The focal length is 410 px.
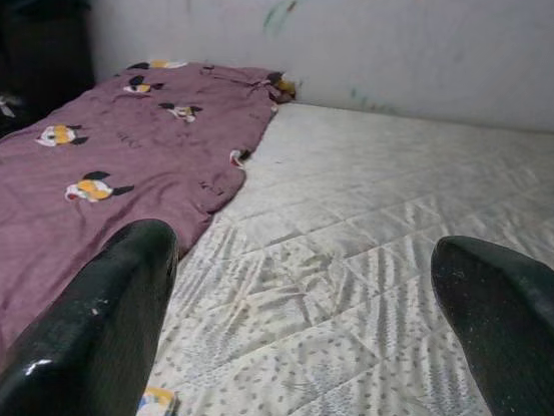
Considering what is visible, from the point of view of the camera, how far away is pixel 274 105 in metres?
1.337

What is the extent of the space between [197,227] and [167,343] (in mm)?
255

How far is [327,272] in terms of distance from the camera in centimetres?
67.1

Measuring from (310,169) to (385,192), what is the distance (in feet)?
0.617

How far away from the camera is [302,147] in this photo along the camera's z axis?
109.5 centimetres

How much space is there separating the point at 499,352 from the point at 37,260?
68.7 centimetres

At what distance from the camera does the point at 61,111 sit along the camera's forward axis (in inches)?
45.48

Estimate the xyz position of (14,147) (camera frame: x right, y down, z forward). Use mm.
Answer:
(-624, -143, 977)

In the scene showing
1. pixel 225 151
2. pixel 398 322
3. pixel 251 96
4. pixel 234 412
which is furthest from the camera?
pixel 251 96

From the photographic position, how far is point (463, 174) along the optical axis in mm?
1011

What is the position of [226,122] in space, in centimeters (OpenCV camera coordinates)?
(-14.1, -23.8, 115.5)

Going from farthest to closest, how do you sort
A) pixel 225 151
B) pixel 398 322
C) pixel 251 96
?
pixel 251 96 > pixel 225 151 > pixel 398 322

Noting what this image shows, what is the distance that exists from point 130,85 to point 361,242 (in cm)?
96.0

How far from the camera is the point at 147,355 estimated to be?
0.274 ft

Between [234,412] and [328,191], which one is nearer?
[234,412]

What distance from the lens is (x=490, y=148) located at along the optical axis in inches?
46.03

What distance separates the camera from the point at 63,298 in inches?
2.61

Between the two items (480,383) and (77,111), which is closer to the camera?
(480,383)

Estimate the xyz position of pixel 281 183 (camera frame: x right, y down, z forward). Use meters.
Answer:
(0.009, -0.053, 0.919)

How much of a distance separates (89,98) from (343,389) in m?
1.127

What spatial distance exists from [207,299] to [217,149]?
0.478 metres

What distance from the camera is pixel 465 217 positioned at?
0.844 m

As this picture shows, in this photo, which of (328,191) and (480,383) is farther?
(328,191)
